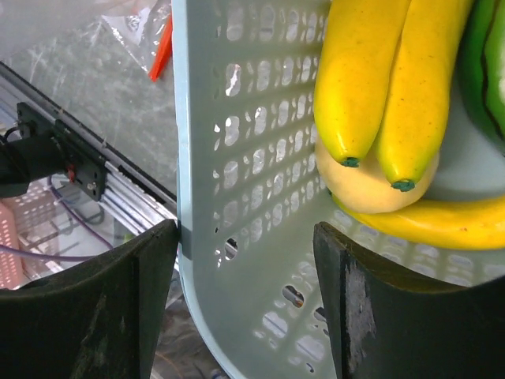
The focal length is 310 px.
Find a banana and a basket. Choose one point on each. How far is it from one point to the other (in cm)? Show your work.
Banana: pixel (416, 112), depth ≈ 15.9 cm
Basket: pixel (251, 189), depth ≈ 17.8 cm
Gap across the image ≈ 9.5 cm
Depth gap = 17.8 - 15.9 = 1.9 cm
Distance = sqrt(gap across the image^2 + depth gap^2) = sqrt(9.5^2 + 1.9^2) = 9.7 cm
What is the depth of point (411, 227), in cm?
22.6
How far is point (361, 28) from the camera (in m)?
0.164
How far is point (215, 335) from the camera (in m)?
0.155
